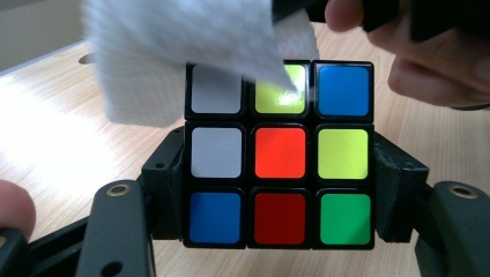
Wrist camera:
**In this image, is the cube narrower than 2.5 cm? True or false?**
False.

